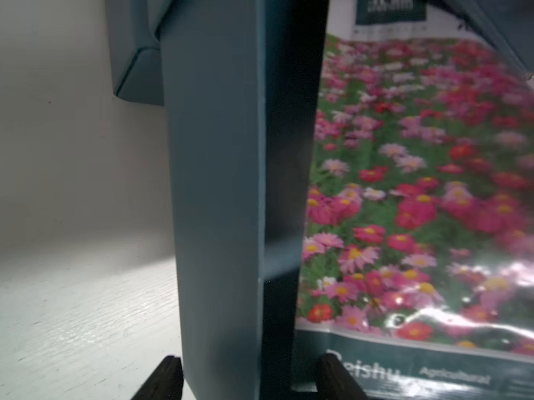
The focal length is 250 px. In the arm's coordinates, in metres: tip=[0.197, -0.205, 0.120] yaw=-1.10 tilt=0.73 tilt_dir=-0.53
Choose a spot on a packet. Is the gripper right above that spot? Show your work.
Packet: pixel (456, 201)
Where the gripper would land: (158, 283)
Offset right in the image ≈ 0.053 m
Offset up in the image ≈ 0.058 m
Image right, in the arm's axes = (cos(yaw), sin(yaw)) = (cos(-1.10), sin(-1.10)) = (0.454, -0.891)
Image up, in the arm's axes = (-sin(yaw), cos(yaw)) = (0.891, 0.454)
Move = offset right × image right + offset up × image up = 0.053 × (0.454, -0.891) + 0.058 × (0.891, 0.454) = (0.076, -0.021) m
New position = tip + move = (0.197, -0.205) + (0.076, -0.021) = (0.273, -0.226) m
Length of the move = √(0.076² + (-0.021)²) = 0.079 m
Lined up (within 0.02 m)? 0.079 ≥ 0.02, so no
